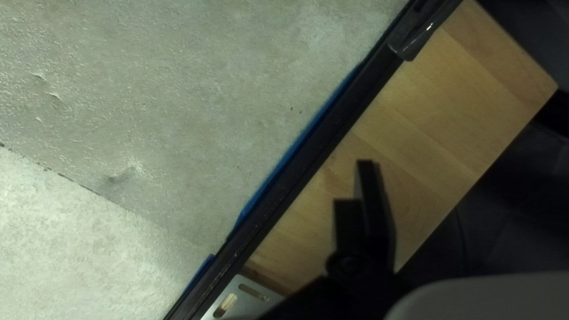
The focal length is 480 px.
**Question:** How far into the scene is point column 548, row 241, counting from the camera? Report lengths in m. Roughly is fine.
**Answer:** Around 1.43 m.

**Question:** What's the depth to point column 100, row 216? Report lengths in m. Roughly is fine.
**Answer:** Around 0.38 m.

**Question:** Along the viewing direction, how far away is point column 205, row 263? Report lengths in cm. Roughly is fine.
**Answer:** Around 41 cm.

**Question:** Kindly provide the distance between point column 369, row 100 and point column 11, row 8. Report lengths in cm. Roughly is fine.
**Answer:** Around 25 cm.

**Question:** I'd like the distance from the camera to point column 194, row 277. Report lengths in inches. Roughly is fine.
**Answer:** Around 16 in.

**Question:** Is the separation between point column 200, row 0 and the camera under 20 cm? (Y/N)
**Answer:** N.

